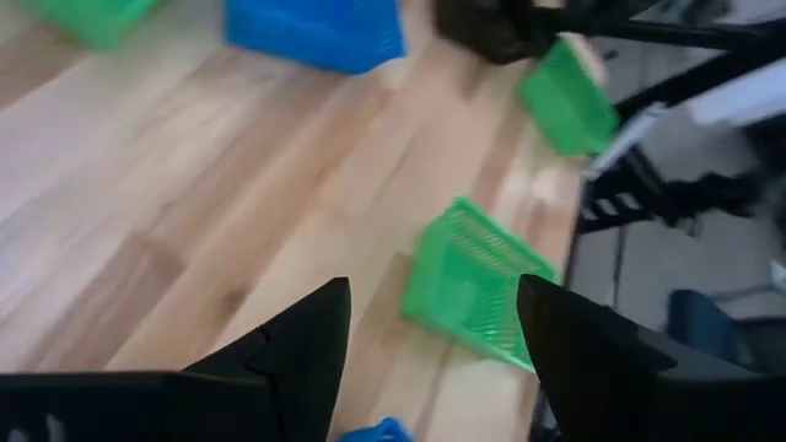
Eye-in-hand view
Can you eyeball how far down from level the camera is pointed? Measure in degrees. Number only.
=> 50
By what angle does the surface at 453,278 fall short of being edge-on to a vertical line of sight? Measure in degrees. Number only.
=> 87
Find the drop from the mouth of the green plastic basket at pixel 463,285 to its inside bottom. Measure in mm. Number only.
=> 53
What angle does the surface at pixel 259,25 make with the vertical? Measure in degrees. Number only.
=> 6
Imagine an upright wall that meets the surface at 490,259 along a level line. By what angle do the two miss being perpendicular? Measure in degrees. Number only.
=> 70
